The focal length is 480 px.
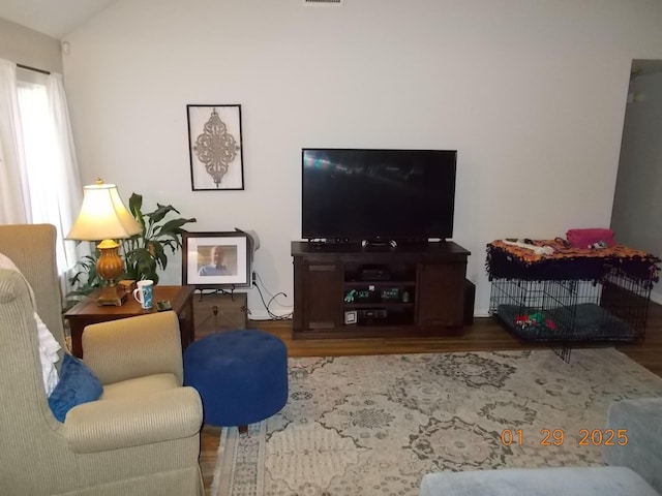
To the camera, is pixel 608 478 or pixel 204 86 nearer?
pixel 608 478

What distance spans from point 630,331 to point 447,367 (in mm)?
1663

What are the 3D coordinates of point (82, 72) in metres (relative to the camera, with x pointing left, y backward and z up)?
(1.89, -3.64, 1.33)

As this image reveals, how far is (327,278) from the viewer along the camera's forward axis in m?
3.68

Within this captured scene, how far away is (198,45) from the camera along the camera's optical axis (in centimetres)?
366

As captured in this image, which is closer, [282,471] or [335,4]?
[282,471]

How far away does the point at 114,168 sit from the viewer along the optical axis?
12.5ft

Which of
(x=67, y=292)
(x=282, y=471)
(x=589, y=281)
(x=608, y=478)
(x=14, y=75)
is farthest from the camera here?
(x=589, y=281)

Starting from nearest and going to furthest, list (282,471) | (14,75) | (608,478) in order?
(608,478)
(282,471)
(14,75)

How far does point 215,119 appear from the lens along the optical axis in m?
3.77

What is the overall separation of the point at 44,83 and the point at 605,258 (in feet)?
14.2

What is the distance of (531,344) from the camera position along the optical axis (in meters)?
3.72

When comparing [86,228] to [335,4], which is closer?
[86,228]

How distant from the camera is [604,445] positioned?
2.06 meters

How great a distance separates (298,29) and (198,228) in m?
1.77

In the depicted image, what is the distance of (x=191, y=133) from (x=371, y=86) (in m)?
1.48

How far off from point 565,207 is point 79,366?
12.8ft

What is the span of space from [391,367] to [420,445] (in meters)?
0.88

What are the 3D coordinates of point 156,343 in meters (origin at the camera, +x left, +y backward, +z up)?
(0.83, -2.28, -0.46)

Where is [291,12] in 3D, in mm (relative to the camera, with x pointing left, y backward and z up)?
(305, -3664, 1801)

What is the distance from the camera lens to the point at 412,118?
3.93 metres

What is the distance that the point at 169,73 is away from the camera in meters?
3.69

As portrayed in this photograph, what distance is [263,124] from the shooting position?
3.83m
